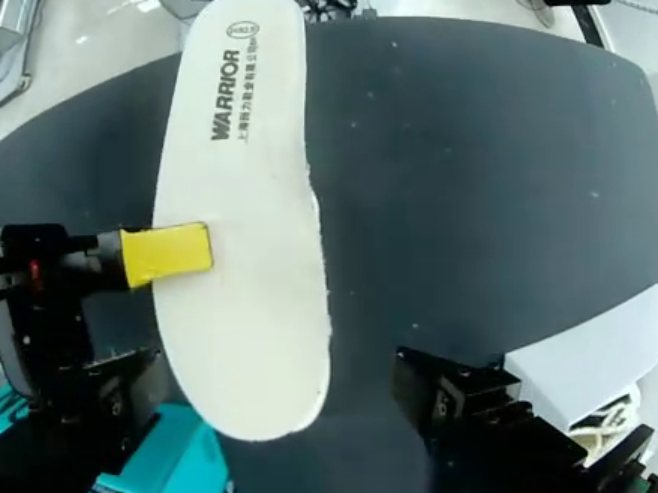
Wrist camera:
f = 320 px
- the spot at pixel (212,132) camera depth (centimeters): 13
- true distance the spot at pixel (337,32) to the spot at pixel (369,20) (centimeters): 4
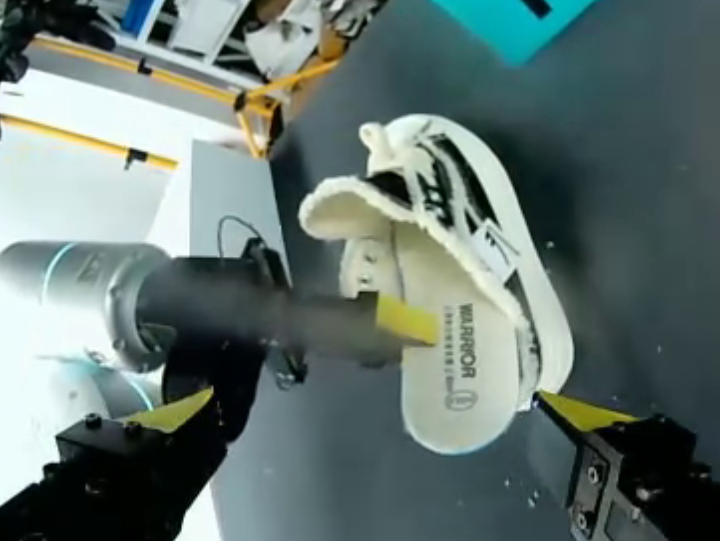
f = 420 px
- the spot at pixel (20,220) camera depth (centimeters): 140
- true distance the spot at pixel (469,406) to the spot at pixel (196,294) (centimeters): 17
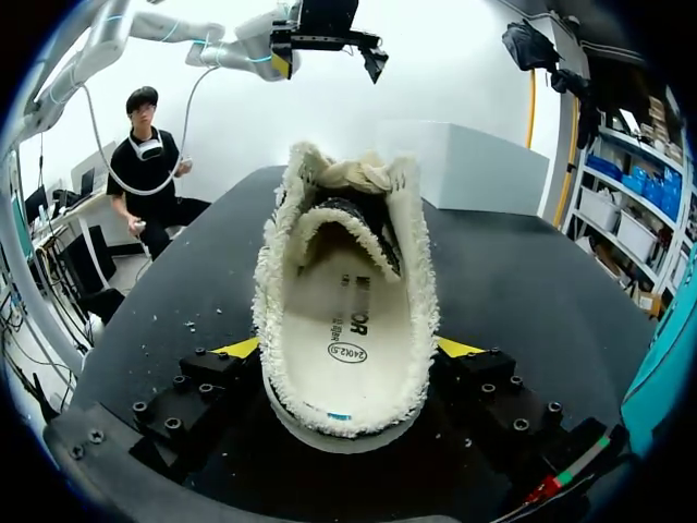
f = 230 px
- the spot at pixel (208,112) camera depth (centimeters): 103
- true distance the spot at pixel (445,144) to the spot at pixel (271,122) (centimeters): 120
